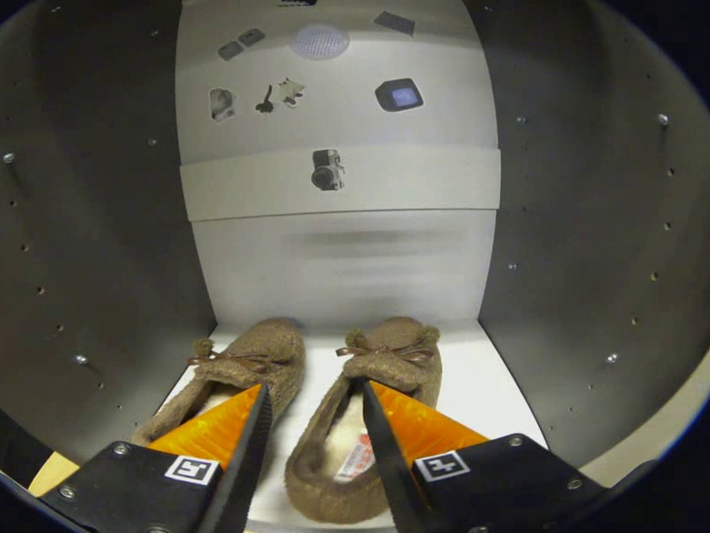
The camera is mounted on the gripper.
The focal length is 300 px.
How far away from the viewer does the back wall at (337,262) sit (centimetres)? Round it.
About 31 centimetres
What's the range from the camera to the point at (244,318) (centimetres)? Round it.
About 34 centimetres
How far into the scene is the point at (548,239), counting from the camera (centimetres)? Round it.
About 20 centimetres
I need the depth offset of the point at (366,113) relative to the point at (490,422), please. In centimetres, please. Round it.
About 6 centimetres
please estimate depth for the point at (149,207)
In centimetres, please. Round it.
About 22 centimetres
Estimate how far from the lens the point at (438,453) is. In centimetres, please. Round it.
About 8 centimetres
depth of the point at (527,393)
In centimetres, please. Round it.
About 21 centimetres
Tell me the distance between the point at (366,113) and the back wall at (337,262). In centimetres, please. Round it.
About 17 centimetres
